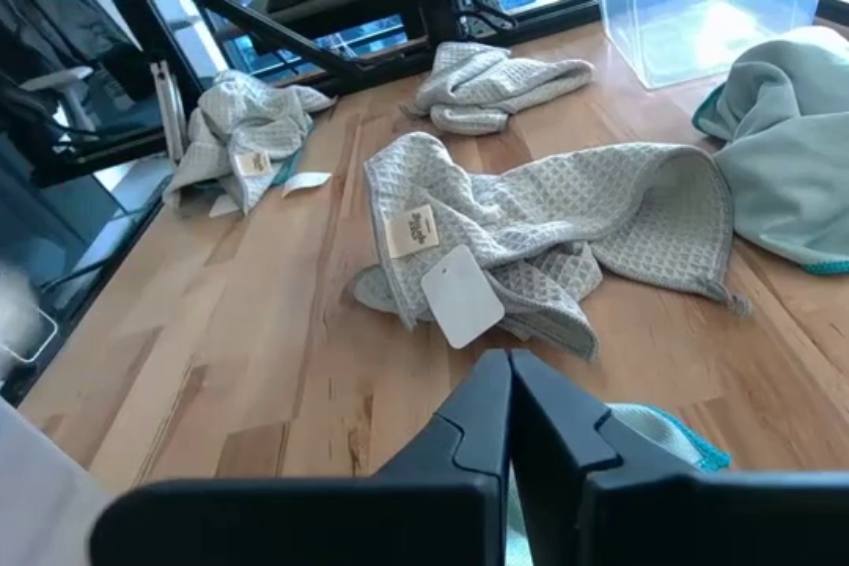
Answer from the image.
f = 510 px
Q1. If the camera wanted to lean toward the teal hem at x=834, y=268, which way would it lean, left or right?
A1. Right.

Q2. To keep the part of the teal towel at x=834, y=115 in view, which half of the photo should you cover, the right or left?
A2. Left.

